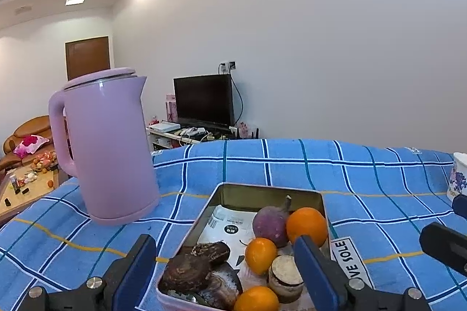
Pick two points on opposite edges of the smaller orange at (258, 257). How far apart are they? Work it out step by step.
Actual size ≈ 3.7 cm
Edges: (250, 270), (269, 240)
Apparent size = sqrt((269 - 250)^2 + (270 - 240)^2) = 36 px
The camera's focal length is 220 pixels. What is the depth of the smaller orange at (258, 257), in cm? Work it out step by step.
Distance = focal length * actual size / apparent size = 220 * 3.7 / 36 = 22.6 cm
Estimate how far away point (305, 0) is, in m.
1.09
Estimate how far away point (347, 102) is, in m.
1.21
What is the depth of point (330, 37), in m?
1.11
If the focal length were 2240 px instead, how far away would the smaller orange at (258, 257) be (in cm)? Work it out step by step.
Distance = focal length * actual size / apparent size = 2240 * 3.7 / 36 = 230.2 cm
